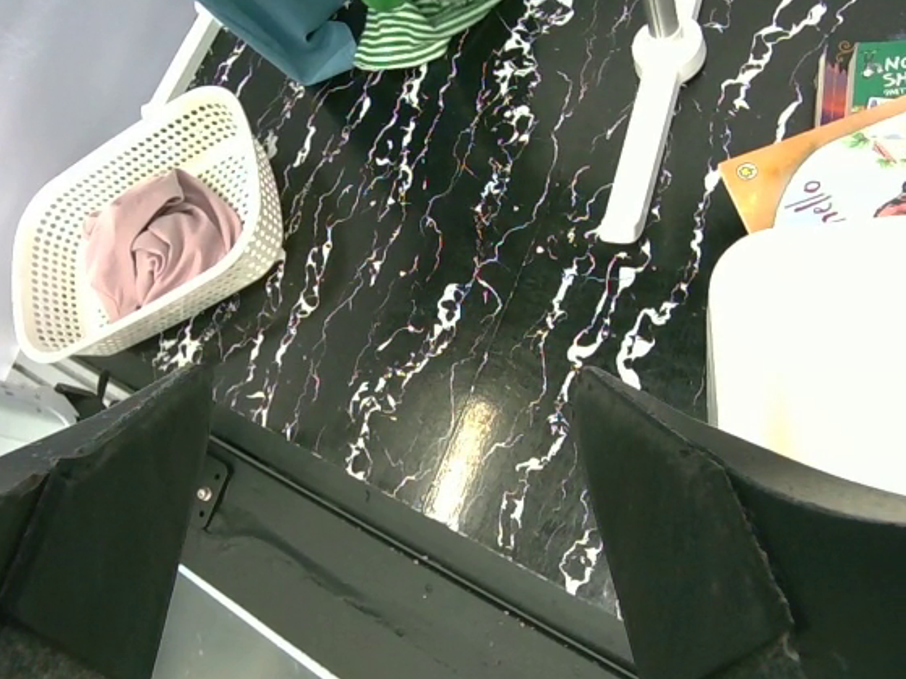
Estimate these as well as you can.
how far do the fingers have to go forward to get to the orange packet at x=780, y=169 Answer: 27.9 cm.
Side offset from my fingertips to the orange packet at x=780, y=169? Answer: Right by 27.9 cm.
